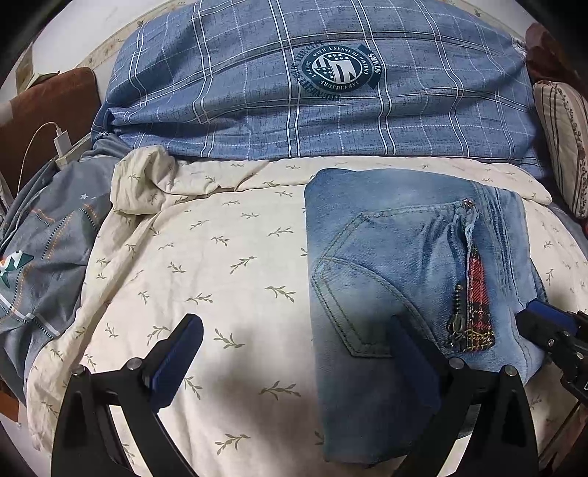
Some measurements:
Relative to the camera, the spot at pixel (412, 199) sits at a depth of 15.2 cm.
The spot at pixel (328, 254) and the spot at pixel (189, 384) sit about 13.8 cm from each other.
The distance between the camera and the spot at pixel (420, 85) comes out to 26.8 cm.
